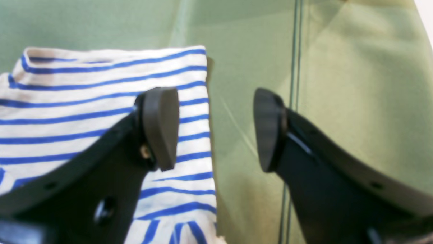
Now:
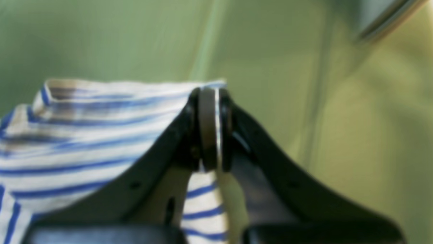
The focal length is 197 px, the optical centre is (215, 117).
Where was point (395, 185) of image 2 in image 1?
[378, 122]
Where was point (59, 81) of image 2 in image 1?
[38, 50]
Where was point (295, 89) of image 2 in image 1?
[273, 44]
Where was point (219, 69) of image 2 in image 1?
[197, 30]
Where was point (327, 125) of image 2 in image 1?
[307, 73]
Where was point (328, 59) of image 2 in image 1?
[302, 14]
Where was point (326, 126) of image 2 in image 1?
[306, 74]
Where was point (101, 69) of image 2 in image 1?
[79, 38]
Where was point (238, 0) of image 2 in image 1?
out of view
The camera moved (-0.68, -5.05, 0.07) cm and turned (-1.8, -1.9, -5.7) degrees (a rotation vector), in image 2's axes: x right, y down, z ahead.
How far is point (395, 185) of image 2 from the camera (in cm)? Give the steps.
Same point in image 1: (378, 122)
Lens distortion: small
With the camera's turn undone = (378, 122) rotated by (1.8, 1.9, 5.7) degrees = (388, 133)
Parallax in y = 133 - 185 = -52 px
Pixels from centre = 133 - 117 = 16 px
Depth = (focal length * move down - pixels from centre * move ahead) / parallax = (197 * (-5.05) - 16 * 0.07) / (-52) = (-994.85 - 1.12) / (-52) = -995.97 / (-52) = 19.2 cm
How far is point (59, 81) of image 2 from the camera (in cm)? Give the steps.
Same point in image 1: (38, 50)
Lens distortion: small
With the camera's turn undone = (38, 50) rotated by (1.8, 1.9, 5.7) degrees = (55, 28)
Parallax in y = 28 - 81 = -53 px
Pixels from centre = 28 - 117 = -89 px
Depth = (focal length * move down - pixels from centre * move ahead) / parallax = (197 * (-5.05) - (-89) * 0.07) / (-53) = (-994.85 - (-6.23)) / (-53) = -988.62 / (-53) = 18.7 cm
